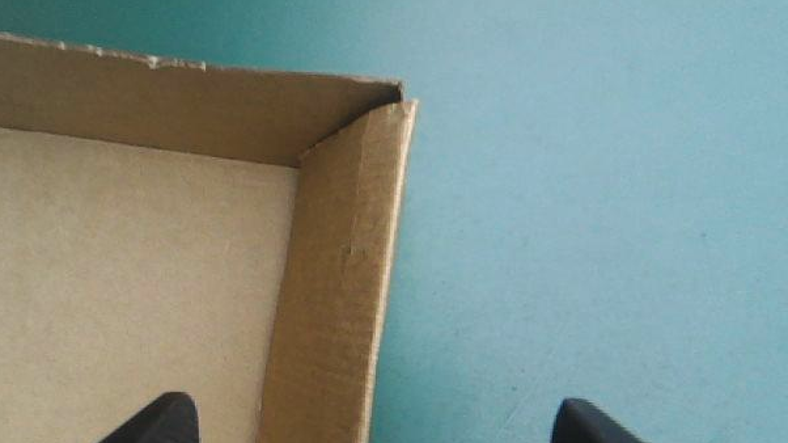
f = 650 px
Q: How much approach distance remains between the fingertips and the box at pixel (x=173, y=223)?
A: 7.5 inches forward.
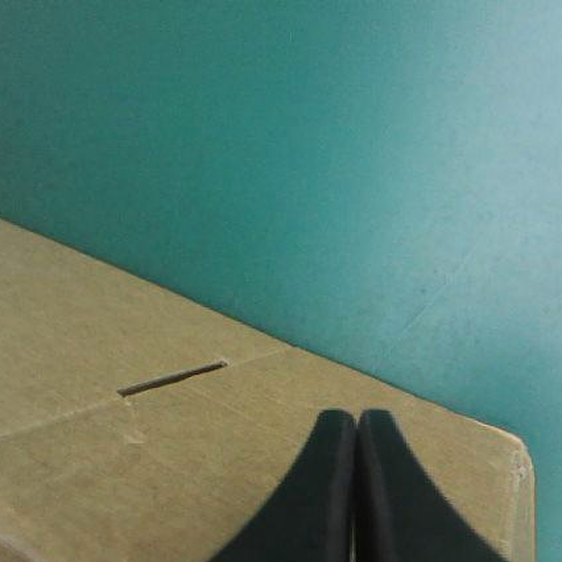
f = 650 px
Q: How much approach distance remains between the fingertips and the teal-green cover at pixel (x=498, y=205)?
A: 6.7 inches forward.
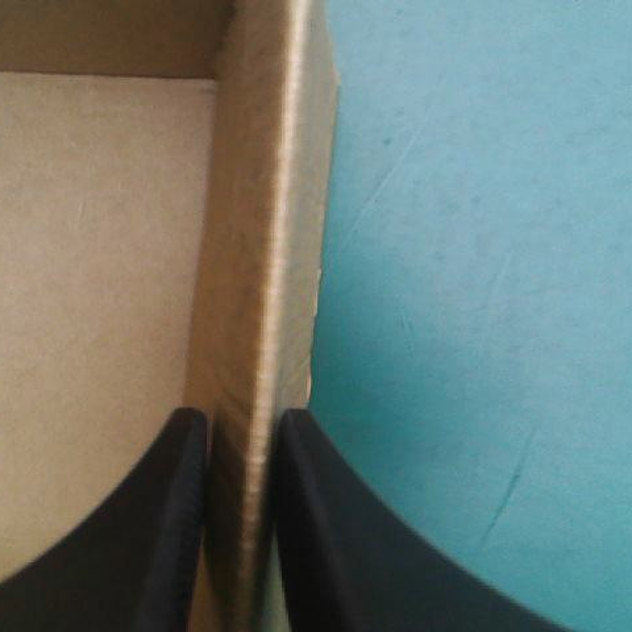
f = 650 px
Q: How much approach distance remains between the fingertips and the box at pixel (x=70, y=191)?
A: 3.4 inches forward.
